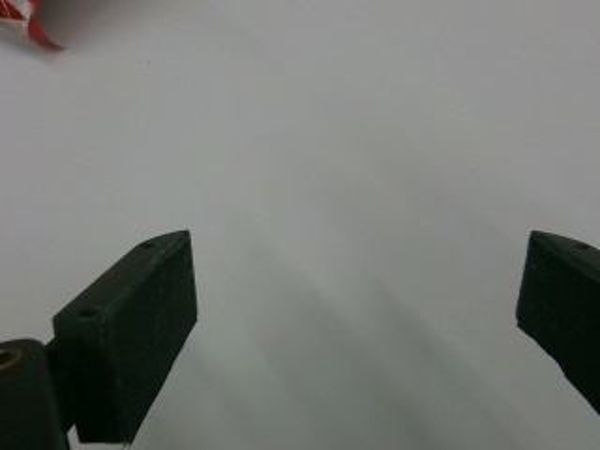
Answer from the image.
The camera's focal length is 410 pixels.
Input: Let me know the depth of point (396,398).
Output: It's about 12.0 cm away.
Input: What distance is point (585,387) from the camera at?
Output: Its depth is about 7.5 cm.
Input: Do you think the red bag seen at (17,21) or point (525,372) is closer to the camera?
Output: Point (525,372), by the look of it.
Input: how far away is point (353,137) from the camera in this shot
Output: I'd say 17.0 cm.
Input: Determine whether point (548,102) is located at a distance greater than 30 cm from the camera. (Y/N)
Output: N.
